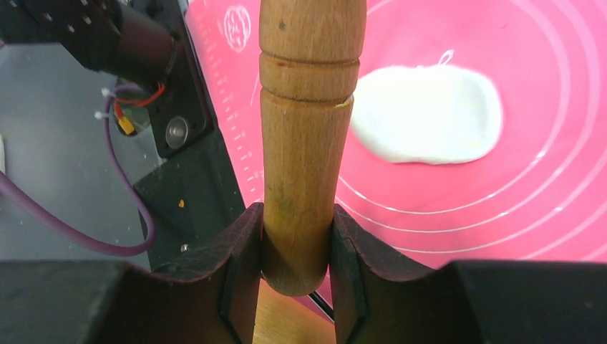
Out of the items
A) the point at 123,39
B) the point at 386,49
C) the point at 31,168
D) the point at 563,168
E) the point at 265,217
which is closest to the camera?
the point at 265,217

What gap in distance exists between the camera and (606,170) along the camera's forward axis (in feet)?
0.491

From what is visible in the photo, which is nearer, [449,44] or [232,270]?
[232,270]

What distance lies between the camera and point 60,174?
1.350ft

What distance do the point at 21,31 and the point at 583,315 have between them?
302mm

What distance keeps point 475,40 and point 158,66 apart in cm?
25.8

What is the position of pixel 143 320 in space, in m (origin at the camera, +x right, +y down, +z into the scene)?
(-0.021, 0.020, 0.041)

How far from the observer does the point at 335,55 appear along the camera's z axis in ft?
0.256

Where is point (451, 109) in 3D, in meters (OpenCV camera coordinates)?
(0.089, -0.037, 0.184)

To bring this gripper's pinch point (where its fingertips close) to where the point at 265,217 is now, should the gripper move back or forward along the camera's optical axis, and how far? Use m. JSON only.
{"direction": "back", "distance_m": 0.032}

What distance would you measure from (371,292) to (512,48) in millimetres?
180

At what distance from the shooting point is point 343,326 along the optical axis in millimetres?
96

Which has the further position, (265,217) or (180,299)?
(265,217)

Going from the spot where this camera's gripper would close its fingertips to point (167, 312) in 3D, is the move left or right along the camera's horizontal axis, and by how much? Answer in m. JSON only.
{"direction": "left", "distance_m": 0.018}

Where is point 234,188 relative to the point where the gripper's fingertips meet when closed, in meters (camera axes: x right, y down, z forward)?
(-0.053, -0.004, 0.114)

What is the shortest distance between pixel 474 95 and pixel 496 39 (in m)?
0.035

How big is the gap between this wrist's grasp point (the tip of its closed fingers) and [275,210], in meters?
0.041

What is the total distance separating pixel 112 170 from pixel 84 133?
8.5 centimetres

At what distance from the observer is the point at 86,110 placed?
39.3 cm

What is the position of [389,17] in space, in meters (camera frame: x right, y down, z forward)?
(0.060, -0.105, 0.210)

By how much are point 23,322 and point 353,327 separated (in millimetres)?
69

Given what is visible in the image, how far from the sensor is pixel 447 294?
0.123 ft

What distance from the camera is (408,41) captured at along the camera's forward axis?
202 millimetres

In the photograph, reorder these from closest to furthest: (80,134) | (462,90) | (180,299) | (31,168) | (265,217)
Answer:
1. (180,299)
2. (265,217)
3. (462,90)
4. (80,134)
5. (31,168)

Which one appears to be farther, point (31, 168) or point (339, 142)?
point (31, 168)

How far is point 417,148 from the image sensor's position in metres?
0.189

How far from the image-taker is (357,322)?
0.242 ft
